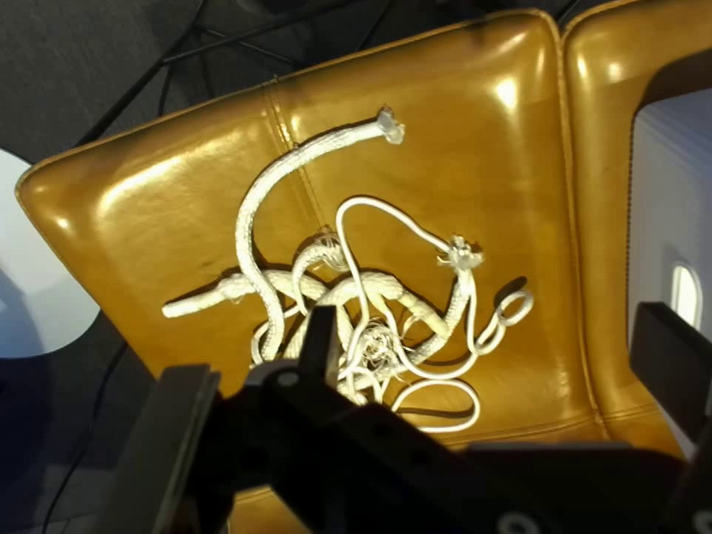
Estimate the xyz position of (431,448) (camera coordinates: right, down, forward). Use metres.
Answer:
(0.012, 0.029, 0.086)

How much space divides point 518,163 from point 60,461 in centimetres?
170.0

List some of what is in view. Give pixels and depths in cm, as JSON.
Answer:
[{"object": "tan chair seat", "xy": [516, 164], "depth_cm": 43.7}]

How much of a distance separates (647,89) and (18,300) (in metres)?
1.434

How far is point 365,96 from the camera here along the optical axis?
0.422 metres

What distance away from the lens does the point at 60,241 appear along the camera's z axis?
0.481 metres

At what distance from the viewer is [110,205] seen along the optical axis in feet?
1.532

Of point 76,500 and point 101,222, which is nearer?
point 101,222

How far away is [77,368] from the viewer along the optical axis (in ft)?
4.876

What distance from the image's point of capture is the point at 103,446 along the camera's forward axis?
63.70 inches

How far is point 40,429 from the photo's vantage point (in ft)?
5.218

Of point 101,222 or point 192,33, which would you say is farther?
point 192,33

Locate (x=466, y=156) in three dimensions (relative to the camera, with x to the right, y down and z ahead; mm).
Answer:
(90, -90, 437)

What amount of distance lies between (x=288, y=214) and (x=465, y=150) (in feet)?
0.523

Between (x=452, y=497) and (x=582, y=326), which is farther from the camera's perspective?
(x=582, y=326)

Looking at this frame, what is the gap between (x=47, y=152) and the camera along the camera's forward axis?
3.958 feet

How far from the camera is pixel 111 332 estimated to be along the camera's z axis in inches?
56.09

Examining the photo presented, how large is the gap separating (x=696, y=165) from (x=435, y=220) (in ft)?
0.661
